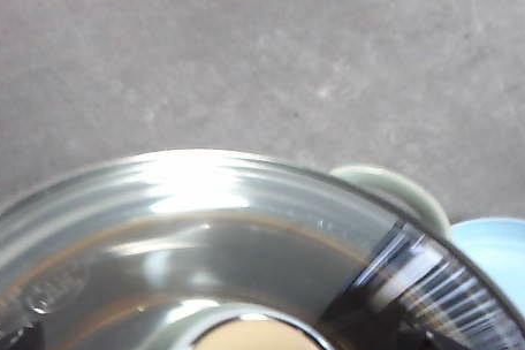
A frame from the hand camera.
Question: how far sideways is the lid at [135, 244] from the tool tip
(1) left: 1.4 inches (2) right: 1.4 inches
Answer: 1

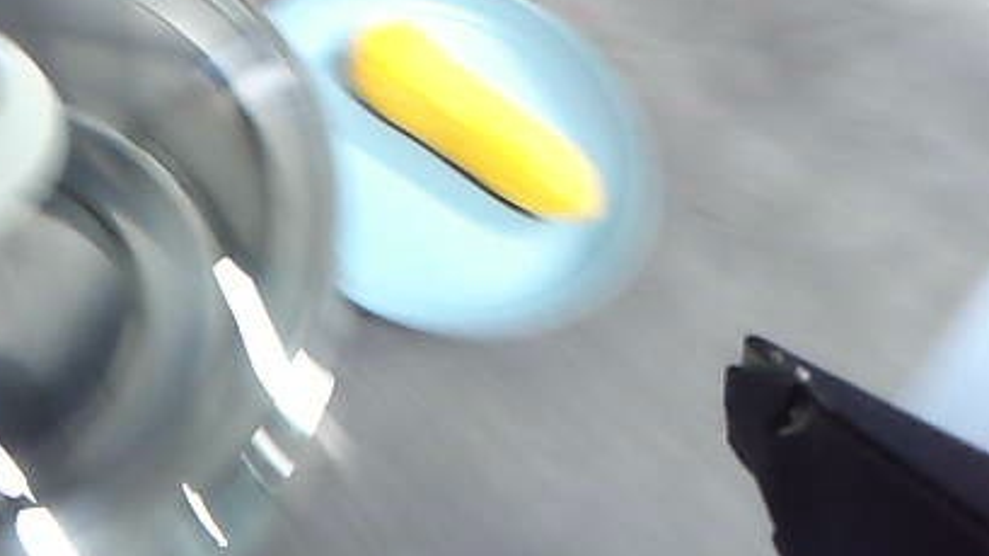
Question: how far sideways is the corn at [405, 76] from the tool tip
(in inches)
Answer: Right: 0.7 inches.

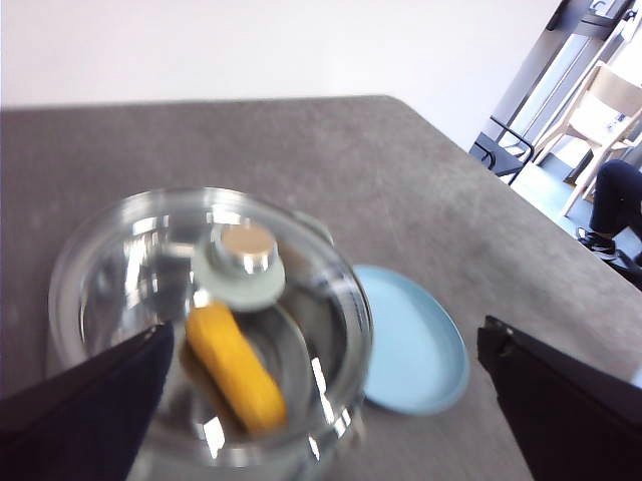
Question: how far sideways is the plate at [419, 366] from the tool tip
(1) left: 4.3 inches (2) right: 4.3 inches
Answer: 2

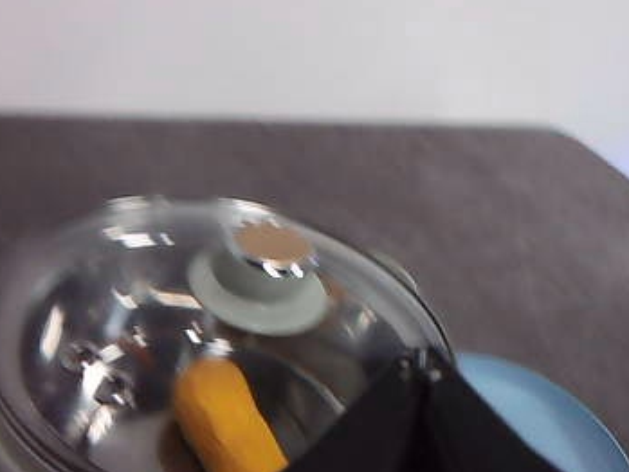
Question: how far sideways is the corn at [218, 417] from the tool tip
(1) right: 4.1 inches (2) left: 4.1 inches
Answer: 2

